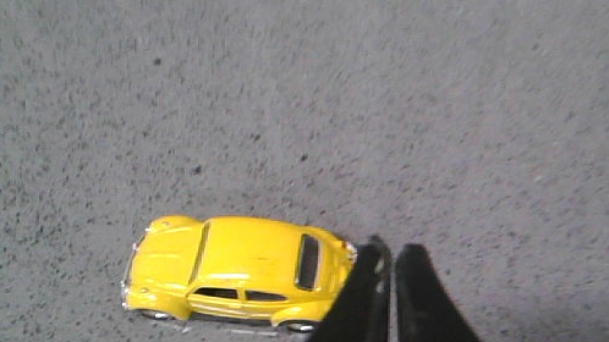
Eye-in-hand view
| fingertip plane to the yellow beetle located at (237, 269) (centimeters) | 13.2 |
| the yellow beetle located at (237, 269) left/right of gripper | left |
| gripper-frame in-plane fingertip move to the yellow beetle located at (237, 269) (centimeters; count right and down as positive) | -6.8, 8.5 |
